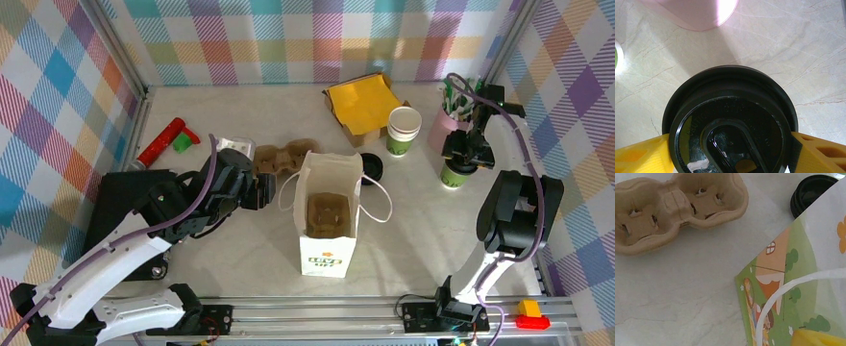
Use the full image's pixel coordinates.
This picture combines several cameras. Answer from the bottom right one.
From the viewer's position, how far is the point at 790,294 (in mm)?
236

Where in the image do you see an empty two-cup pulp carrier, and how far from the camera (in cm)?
(670, 206), 34.1 cm

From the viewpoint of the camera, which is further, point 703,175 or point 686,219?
point 703,175

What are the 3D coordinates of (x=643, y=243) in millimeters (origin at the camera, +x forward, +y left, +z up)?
(316, 112, 20)

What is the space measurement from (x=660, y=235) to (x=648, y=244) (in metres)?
0.020

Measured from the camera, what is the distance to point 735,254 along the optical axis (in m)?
0.401

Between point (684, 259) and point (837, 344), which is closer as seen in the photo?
point (837, 344)

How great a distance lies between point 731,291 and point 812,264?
0.640 feet

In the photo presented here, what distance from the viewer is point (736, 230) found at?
16.37 inches

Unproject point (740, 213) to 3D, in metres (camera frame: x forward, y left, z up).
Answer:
(0.366, -0.014, 0.066)

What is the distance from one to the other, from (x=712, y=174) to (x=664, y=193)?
0.085 metres

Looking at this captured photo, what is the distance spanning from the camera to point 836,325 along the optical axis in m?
0.185

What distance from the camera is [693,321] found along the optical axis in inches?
13.84

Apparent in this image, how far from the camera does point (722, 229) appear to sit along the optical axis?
41.0 centimetres

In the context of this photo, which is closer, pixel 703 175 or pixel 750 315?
pixel 750 315

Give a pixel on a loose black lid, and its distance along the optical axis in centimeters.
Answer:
[812,193], 44.2 centimeters

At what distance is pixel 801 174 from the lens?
0.489 meters

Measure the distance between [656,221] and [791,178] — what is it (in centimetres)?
26.7

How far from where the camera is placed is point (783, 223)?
44.1cm
